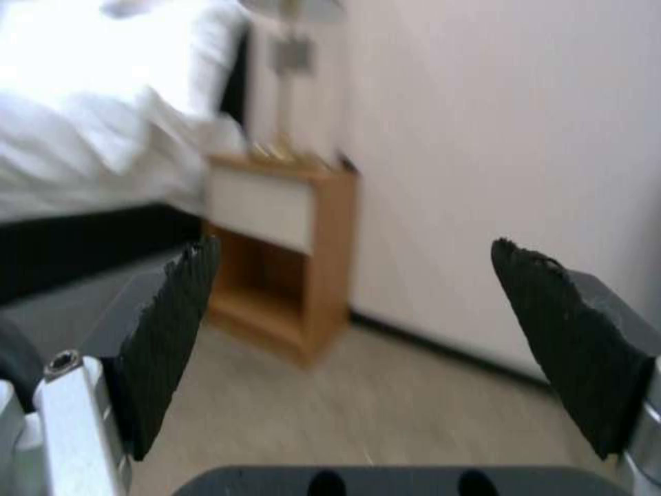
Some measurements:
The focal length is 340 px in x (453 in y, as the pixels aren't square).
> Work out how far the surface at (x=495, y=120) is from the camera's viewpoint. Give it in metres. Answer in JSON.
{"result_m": 0.966}
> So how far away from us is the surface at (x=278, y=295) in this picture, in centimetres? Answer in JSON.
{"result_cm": 127.7}
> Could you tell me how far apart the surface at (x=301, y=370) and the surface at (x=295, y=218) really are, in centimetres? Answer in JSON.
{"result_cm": 35.4}
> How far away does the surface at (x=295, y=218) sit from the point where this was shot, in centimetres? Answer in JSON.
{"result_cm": 93.4}
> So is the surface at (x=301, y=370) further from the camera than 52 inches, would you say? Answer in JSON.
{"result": false}
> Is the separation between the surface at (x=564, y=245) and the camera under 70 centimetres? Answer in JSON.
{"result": false}
